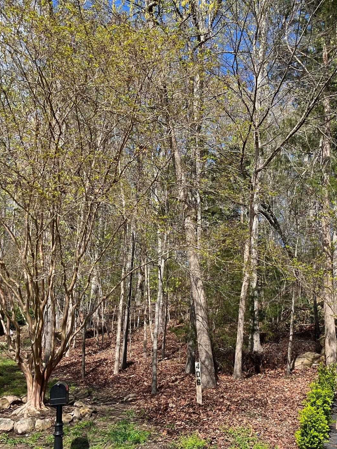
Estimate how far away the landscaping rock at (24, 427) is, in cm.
664.1
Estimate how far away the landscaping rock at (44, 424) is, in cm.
675.8
